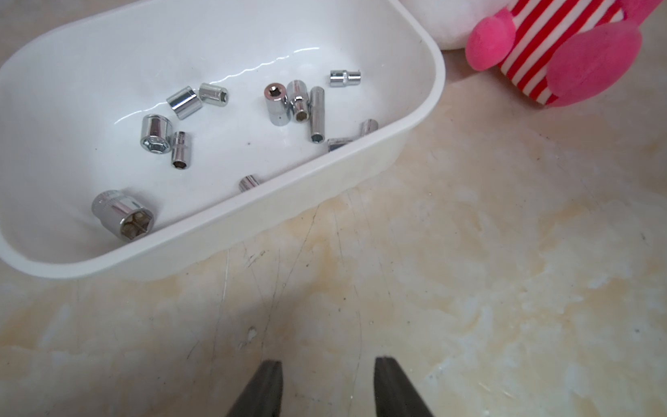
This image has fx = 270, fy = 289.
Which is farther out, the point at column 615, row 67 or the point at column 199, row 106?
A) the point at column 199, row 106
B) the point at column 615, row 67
A
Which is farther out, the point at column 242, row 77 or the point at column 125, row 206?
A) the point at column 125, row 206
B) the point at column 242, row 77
B
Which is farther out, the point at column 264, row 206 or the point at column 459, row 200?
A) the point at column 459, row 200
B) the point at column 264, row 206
A
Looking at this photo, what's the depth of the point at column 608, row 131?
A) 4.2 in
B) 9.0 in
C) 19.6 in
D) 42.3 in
B
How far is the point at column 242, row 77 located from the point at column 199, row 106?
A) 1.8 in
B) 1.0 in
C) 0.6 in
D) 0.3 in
A
